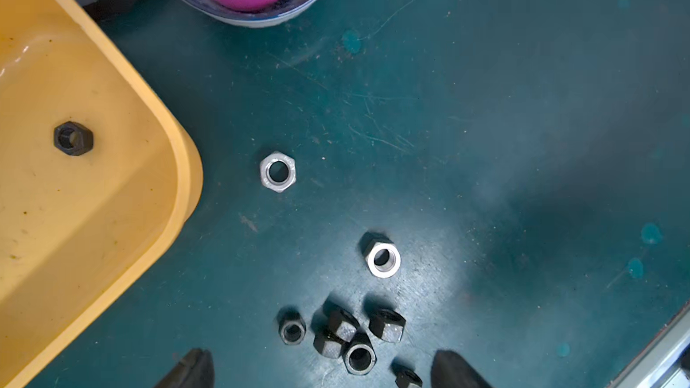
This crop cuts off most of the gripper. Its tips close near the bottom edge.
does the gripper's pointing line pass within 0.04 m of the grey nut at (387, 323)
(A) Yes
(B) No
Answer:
B
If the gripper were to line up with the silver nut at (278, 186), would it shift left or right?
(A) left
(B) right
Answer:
A
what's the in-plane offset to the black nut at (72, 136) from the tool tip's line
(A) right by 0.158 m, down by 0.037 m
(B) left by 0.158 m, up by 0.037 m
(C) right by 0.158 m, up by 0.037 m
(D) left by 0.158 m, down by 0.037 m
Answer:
B
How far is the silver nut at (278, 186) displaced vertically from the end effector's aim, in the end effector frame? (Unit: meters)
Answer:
Up by 0.006 m
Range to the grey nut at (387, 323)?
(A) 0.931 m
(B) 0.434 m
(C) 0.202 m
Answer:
C
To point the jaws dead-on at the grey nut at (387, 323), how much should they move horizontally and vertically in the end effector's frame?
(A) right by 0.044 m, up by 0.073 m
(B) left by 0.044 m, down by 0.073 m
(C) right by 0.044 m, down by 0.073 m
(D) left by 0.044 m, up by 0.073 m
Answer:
C
